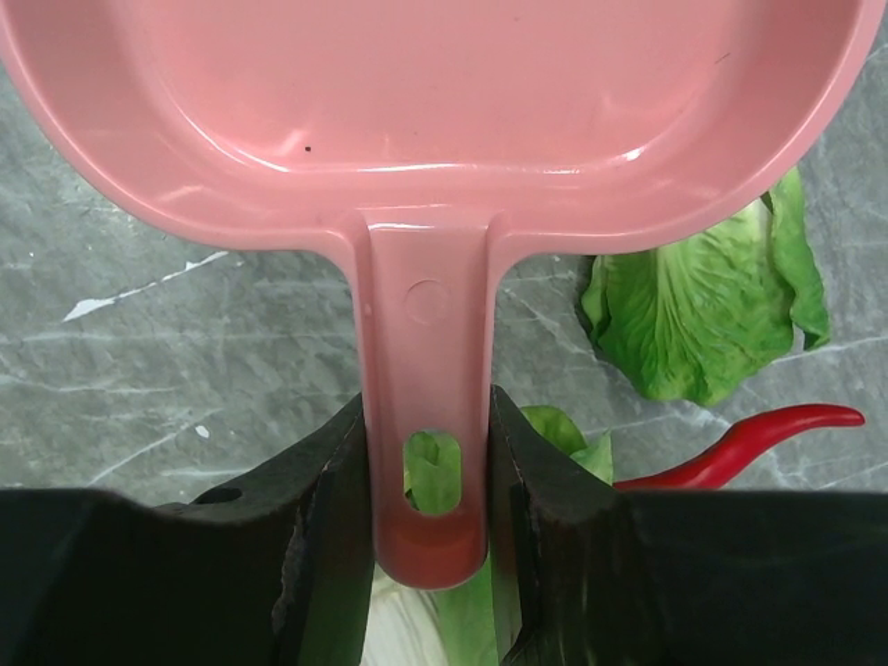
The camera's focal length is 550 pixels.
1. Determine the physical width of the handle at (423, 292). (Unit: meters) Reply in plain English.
To fit around the handle at (423, 292), the fingers should spread 0.026 meters.
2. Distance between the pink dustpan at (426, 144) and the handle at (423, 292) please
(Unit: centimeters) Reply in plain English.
Taking depth into account, the pink dustpan at (426, 144) and the handle at (423, 292) are 3.5 centimeters apart.
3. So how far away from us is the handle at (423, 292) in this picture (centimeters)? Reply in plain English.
The distance between the lens and the handle at (423, 292) is 10.6 centimeters.
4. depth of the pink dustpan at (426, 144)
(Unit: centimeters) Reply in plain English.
The camera is separated from the pink dustpan at (426, 144) by 11.8 centimeters.
